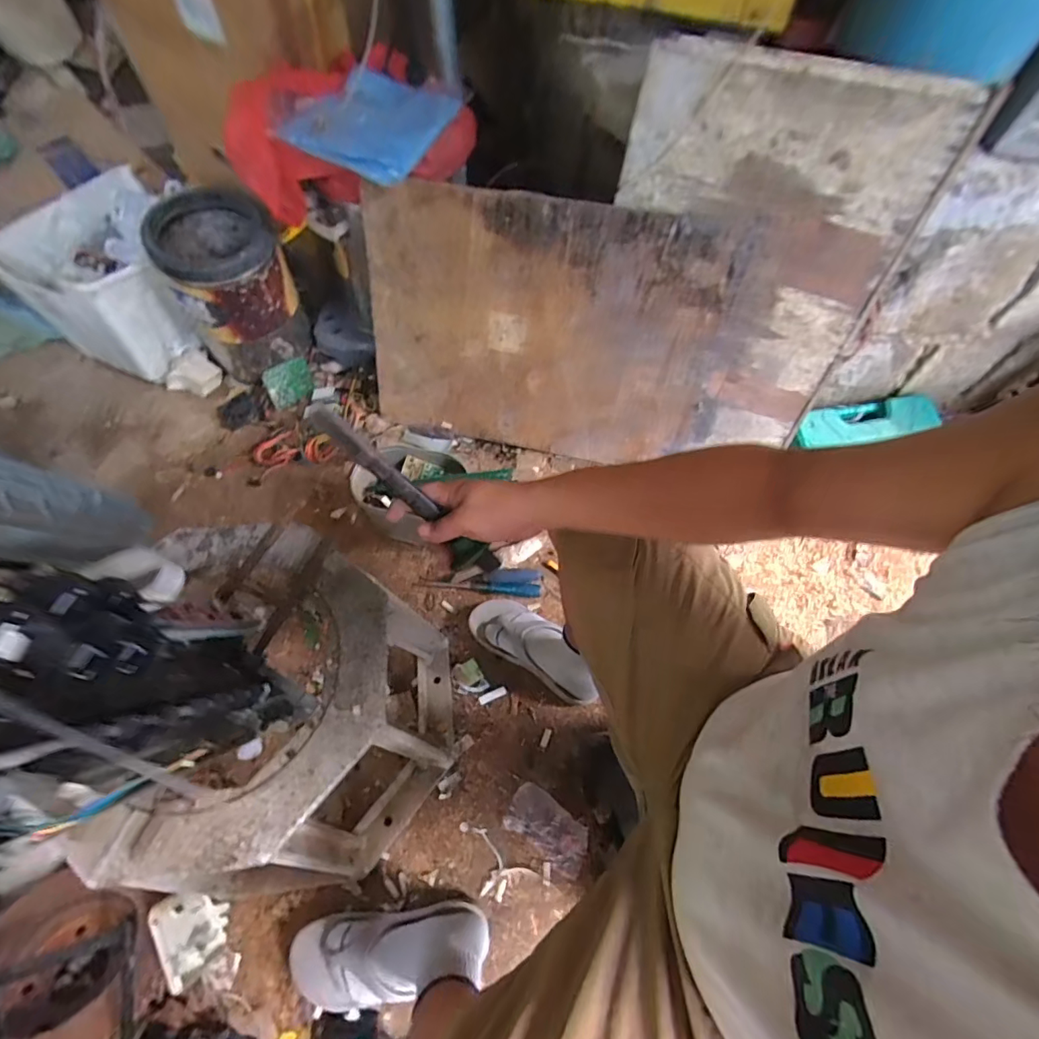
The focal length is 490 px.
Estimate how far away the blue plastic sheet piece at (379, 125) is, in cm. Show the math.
Opposite edges: (273, 133), (463, 102)
Actual size ≈ 36.6 cm
Size in the image = √((463 - 273)² + (133 - 102)²) = 193 px
Depth = focal length · actual size / size in the image = 490 · 36.6 / 193 = 92.9 cm
